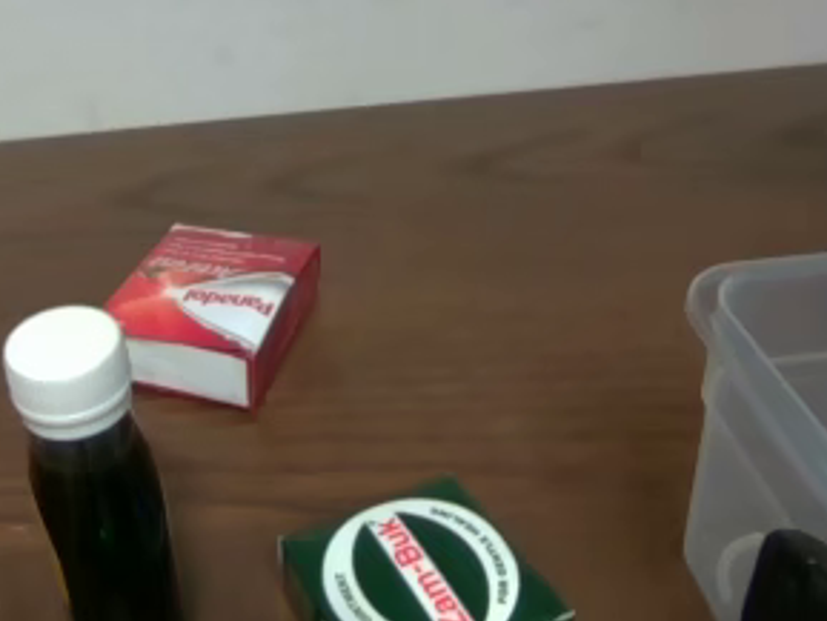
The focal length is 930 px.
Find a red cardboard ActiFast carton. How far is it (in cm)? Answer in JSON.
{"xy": [207, 307], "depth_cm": 37.2}
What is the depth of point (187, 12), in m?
0.574
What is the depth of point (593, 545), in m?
0.301
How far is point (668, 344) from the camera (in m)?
0.388
